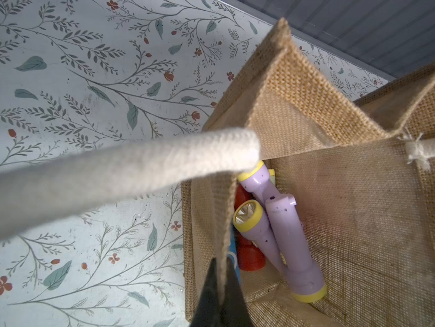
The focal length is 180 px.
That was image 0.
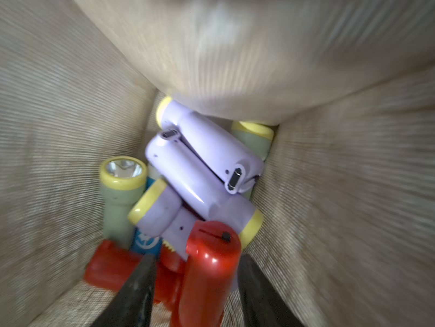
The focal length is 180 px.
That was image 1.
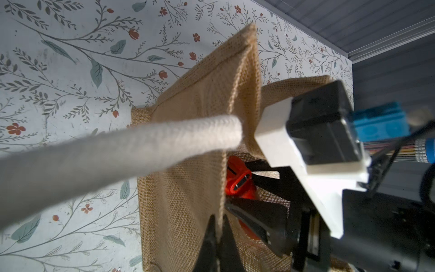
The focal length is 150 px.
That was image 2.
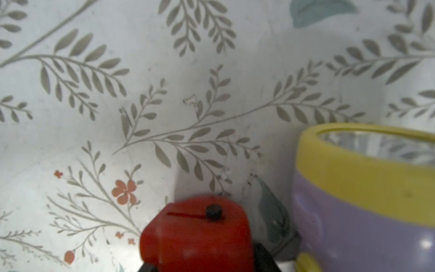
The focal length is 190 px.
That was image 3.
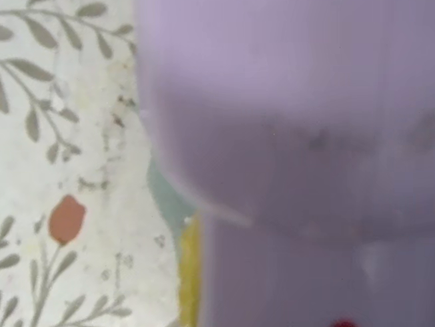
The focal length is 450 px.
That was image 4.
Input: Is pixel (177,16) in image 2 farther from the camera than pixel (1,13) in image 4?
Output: yes
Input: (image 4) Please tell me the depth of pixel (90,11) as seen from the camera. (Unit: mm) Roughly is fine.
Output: 86 millimetres
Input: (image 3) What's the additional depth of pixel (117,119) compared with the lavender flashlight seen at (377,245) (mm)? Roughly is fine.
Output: 39 millimetres
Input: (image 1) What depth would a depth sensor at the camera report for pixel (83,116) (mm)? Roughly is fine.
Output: 144 millimetres
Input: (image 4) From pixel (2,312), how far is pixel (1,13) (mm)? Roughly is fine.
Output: 57 millimetres
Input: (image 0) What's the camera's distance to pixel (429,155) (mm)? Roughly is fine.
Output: 130 millimetres
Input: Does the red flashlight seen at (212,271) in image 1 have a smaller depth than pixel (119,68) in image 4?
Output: no
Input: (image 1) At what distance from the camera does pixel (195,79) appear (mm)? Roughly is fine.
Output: 111 millimetres
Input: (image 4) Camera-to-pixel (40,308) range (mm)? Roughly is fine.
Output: 104 millimetres
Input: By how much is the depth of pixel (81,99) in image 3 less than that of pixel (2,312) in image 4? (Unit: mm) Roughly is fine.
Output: 24 millimetres
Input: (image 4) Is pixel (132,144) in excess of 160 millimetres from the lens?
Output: no
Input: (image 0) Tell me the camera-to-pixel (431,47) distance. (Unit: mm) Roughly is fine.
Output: 493 millimetres
